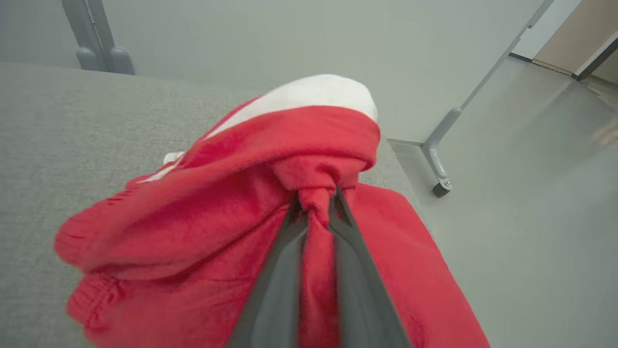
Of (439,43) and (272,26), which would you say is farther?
(439,43)

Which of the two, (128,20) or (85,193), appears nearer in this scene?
(85,193)

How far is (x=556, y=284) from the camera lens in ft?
2.322

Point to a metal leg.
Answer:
(437, 164)

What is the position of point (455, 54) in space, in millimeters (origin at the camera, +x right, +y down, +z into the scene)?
(391, -318, 626)

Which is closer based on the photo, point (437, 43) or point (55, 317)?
point (55, 317)

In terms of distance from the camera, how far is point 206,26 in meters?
0.513

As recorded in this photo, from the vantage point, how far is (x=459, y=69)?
2.168 feet

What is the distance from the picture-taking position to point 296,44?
567 millimetres

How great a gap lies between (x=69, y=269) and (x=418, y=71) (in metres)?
0.764

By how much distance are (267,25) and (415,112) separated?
1.694 ft

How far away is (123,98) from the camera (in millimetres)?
252

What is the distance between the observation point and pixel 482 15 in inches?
21.72

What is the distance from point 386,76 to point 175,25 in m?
0.529

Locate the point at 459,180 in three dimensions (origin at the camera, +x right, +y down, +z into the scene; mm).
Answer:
(604, 24, 949)

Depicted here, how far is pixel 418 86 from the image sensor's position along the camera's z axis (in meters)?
0.693

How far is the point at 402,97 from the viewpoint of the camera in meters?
0.716

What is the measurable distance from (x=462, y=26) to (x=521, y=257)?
2.433 ft
